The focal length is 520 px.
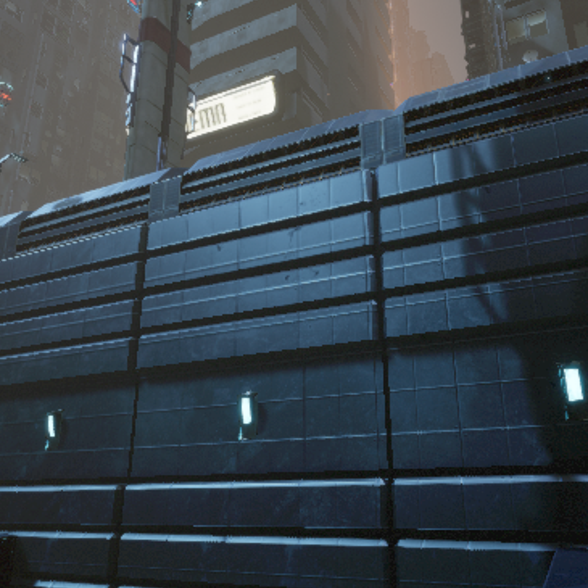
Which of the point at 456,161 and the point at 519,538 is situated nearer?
the point at 519,538

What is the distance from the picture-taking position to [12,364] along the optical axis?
14511 millimetres

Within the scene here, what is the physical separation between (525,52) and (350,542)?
20988 millimetres

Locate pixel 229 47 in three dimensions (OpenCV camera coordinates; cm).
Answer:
(-360, -1471, 3133)

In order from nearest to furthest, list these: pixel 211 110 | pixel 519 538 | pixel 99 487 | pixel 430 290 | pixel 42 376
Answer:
1. pixel 519 538
2. pixel 430 290
3. pixel 99 487
4. pixel 42 376
5. pixel 211 110

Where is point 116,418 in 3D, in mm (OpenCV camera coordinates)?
(-3855, 2769, 12499)

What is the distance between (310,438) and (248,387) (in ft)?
5.80

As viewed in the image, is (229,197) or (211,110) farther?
(211,110)

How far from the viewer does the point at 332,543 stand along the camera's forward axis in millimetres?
8924

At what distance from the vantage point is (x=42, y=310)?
47.7ft

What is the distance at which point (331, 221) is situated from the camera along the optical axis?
10.5 metres

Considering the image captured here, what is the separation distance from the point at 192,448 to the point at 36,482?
15.9ft

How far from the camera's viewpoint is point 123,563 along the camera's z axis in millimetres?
11128

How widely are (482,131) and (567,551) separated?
7.67 m

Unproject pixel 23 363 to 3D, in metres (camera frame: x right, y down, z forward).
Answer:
(-6.62, 1.71, 14.30)

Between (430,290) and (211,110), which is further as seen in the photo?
(211,110)

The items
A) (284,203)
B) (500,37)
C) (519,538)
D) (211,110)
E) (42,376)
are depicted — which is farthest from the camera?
(211,110)

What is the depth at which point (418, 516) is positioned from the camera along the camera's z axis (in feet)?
27.1

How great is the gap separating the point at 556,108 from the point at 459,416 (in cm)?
610

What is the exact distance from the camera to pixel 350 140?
37.2ft

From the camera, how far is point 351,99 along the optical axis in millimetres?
35159

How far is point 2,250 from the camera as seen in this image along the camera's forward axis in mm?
16845

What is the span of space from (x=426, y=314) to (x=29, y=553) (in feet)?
33.5
